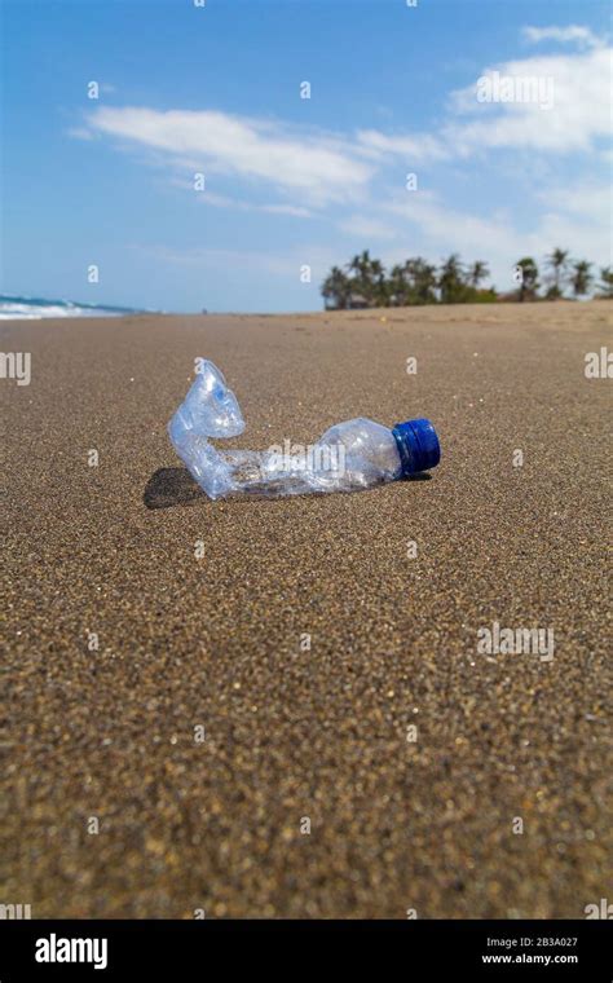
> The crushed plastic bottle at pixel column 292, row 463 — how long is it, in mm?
about 138 millimeters
